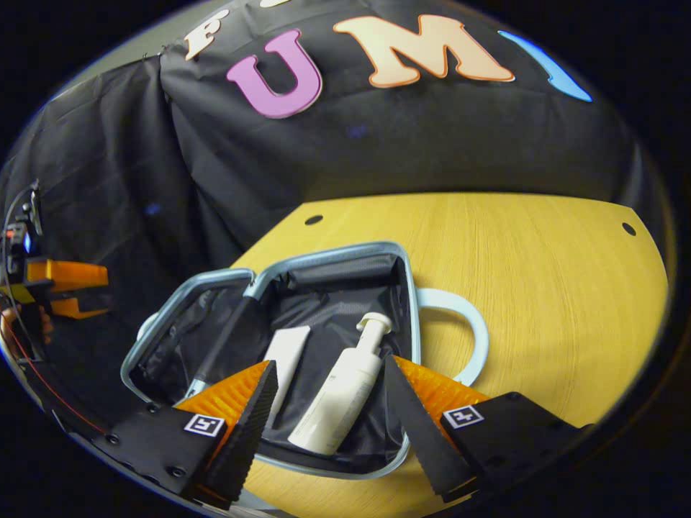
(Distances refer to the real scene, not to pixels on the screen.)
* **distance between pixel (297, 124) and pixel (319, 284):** 52 centimetres
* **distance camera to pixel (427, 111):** 42 centimetres
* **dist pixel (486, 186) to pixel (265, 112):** 67 centimetres
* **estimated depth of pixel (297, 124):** 55 centimetres
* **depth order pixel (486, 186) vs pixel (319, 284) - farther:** pixel (486, 186)
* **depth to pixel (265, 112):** 53 centimetres
